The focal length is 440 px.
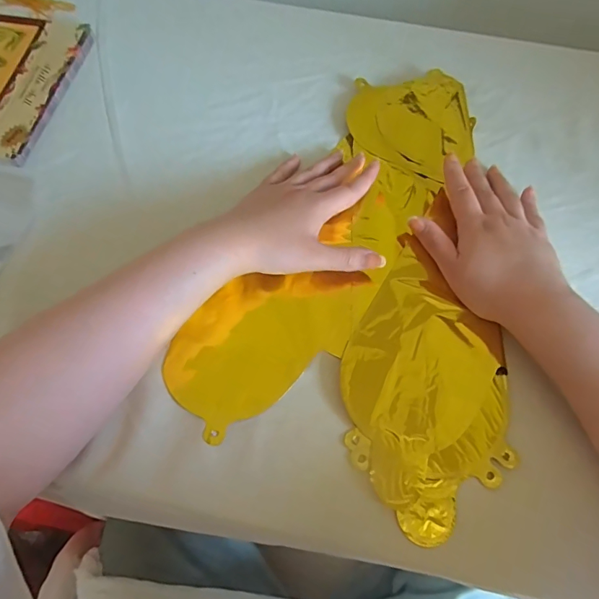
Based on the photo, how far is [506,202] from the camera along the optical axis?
1.286ft

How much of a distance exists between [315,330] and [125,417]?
0.16 meters

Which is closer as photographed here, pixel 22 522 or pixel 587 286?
pixel 587 286

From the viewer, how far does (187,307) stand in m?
0.33

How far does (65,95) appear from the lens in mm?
470

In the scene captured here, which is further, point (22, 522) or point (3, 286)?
point (22, 522)

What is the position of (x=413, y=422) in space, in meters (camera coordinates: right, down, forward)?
(0.085, 0.092, 0.326)

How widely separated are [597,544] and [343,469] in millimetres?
173

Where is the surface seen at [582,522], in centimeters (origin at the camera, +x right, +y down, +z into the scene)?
(19.2, 15.2, 29.8)

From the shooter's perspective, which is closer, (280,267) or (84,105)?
(280,267)

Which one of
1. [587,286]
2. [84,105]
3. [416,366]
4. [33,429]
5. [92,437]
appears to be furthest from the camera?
[84,105]

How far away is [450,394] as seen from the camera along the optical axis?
1.095 feet

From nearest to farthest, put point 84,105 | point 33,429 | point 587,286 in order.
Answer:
point 33,429 → point 587,286 → point 84,105

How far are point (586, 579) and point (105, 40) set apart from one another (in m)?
0.67

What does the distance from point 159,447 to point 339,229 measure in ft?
0.80

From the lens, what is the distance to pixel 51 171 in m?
0.43

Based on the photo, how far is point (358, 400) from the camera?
13.15 inches

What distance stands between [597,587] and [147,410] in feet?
1.07

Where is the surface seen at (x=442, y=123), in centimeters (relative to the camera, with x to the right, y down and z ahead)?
(15.0, -18.4, 45.8)

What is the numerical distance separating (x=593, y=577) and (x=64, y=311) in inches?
15.43

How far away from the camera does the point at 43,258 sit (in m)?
0.38

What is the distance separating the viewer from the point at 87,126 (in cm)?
45.2

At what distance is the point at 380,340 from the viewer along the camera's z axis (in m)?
0.35
